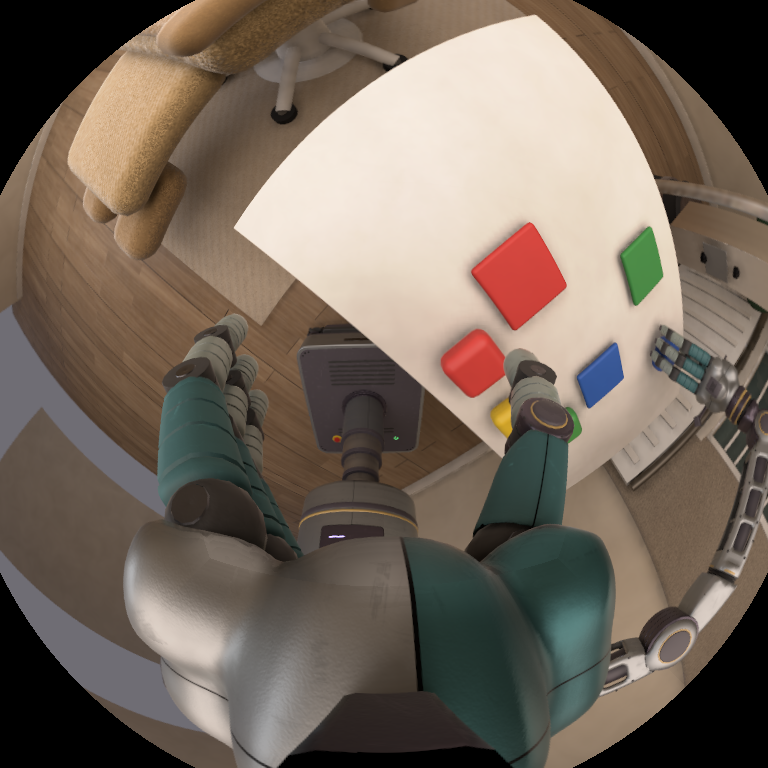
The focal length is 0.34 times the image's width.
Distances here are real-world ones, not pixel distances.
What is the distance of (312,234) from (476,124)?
0.955 ft

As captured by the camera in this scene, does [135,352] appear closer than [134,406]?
Yes

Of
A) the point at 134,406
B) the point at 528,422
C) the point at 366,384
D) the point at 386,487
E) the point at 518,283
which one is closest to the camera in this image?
the point at 528,422

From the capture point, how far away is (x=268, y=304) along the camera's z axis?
113.3cm

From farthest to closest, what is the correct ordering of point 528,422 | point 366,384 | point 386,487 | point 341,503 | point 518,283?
point 366,384, point 386,487, point 341,503, point 518,283, point 528,422

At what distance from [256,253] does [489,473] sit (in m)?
1.850

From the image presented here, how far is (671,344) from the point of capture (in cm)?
34.8

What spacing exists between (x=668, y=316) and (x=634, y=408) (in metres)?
0.306

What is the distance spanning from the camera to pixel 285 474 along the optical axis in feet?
6.285

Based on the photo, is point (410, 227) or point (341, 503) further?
point (341, 503)

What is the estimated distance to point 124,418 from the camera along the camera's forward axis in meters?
1.598

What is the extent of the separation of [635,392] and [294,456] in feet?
6.432

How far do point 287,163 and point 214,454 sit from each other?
37.9cm

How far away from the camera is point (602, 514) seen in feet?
2.724

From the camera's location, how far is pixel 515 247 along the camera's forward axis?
0.300m

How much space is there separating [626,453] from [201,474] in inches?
56.53

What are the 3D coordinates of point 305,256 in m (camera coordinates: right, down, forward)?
(-0.112, -0.182, 0.327)

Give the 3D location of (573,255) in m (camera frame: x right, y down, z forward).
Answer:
(0.319, -0.216, 0.314)

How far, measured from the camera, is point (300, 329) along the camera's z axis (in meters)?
1.228

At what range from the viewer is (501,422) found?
453mm

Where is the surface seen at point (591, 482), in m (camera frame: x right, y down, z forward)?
(1.094, 0.519, 0.979)

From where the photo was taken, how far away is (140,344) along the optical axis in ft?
3.932
